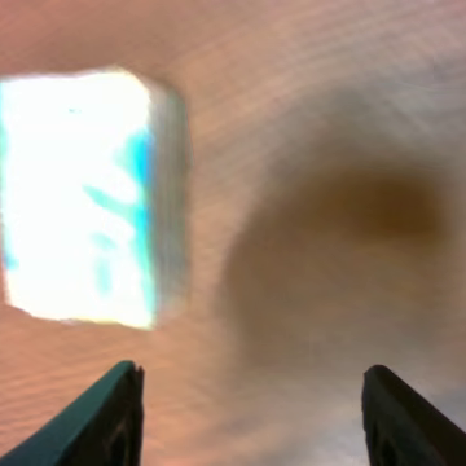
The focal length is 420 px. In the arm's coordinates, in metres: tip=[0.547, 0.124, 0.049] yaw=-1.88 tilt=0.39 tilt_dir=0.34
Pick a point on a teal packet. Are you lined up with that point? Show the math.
Teal packet: pixel (91, 124)
Where the gripper would land: (300, 315)
Gap right in the picture ≈ -0.058 m
Gap up in the picture ≈ 0.062 m
Picture right, in the arm's axes = (cos(yaw), sin(yaw)) = (cos(-1.88), sin(-1.88)) = (-0.304, -0.953)
Picture up, in the arm's axes = (-sin(yaw), cos(yaw)) = (0.953, -0.304)
Move = gap right × picture right + gap up × picture up = -0.058 × (-0.304, -0.953) + 0.062 × (0.953, -0.304) = (0.077, 0.036) m
New position = tip + move = (0.547, 0.124) + (0.077, 0.036) = (0.624, 0.160) m
Length of the move = √(0.077² + 0.036²) = 0.085 m
Lined up (within 0.02 m)? 0.085 ≥ 0.02, so no
